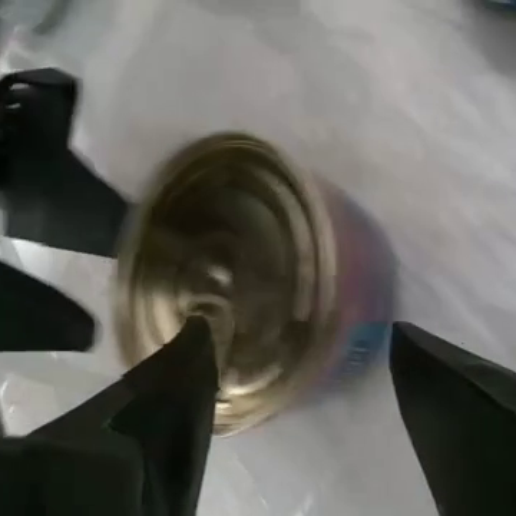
As the gripper's camera sees it, which way, up or down, to aim at the silver-lidded can near column 252, row 251? Reply in plain English.
Direction: up.
left or right of the gripper, the silver-lidded can near column 252, row 251? Reply in plain English.
I'm going with left.
Moving forward 4 centimeters along where it's aimed, does the hand stay short of the silver-lidded can near column 252, row 251?
No
